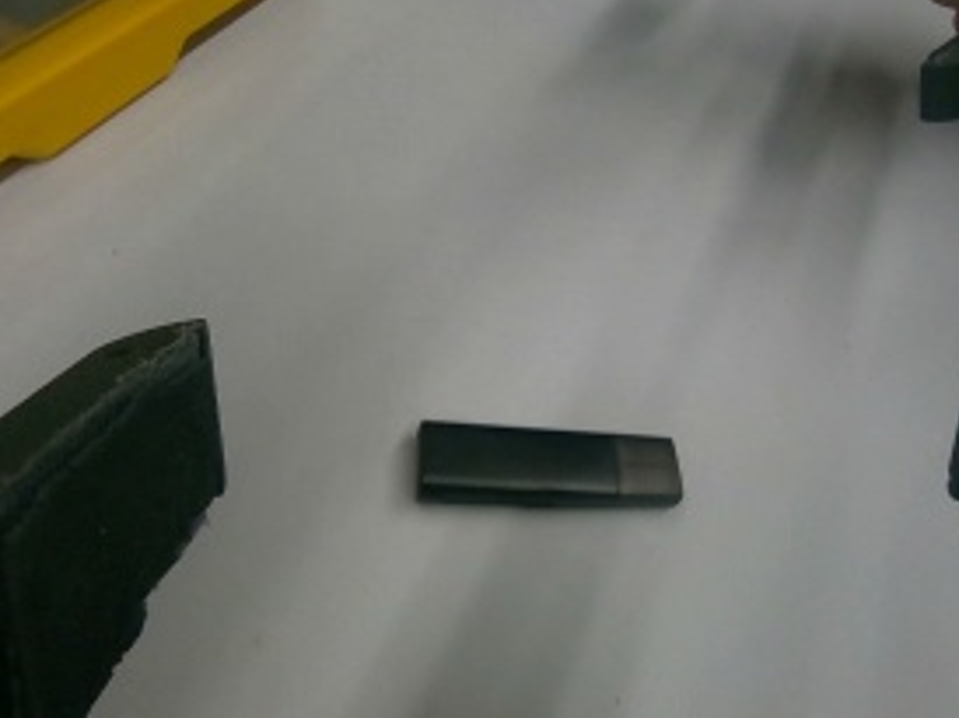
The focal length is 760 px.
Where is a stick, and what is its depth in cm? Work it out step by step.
Position in the image: (551, 464)
Edges: (417, 461), (675, 471)
Size in pixels = √((675 − 417)² + (471 − 461)²) = 258 px
Physical size ≈ 5.9 cm
Distance = focal length × physical size / size in pixels = 760 × 5.9 / 258 = 17.4 cm
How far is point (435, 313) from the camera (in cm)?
19.9
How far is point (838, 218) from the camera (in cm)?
25.6
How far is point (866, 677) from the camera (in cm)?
16.1
